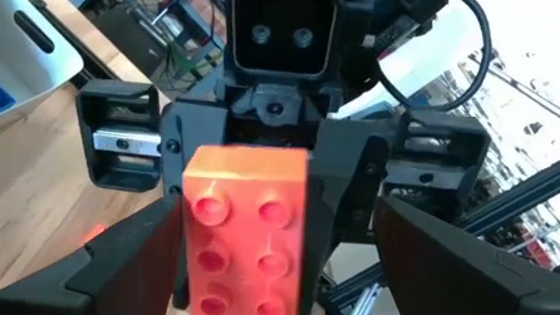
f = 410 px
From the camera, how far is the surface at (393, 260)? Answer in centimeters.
~9.8 centimeters
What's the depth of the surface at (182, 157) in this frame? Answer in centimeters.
~19.2 centimeters
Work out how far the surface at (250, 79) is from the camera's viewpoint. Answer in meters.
~0.191 meters
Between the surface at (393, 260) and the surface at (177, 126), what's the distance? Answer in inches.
~4.8 inches
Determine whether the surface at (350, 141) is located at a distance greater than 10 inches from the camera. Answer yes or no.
no
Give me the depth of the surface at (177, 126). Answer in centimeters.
~18.6 centimeters
